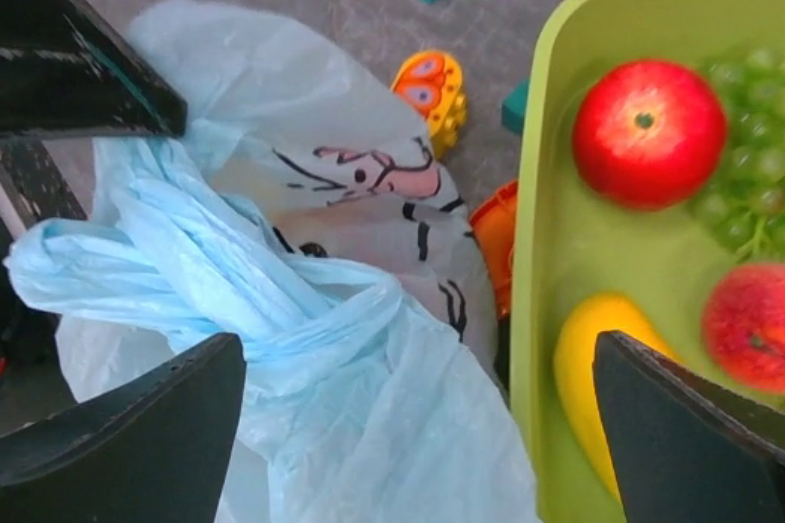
Which direction, left or right as seen in the image, should the rough-skinned red fruit at (773, 327) be nudged to get it closer to the red apple? Answer: left
If a curtain were drawn across the photo starting from the right edge, would the red apple be hidden before the centre is? Answer: yes
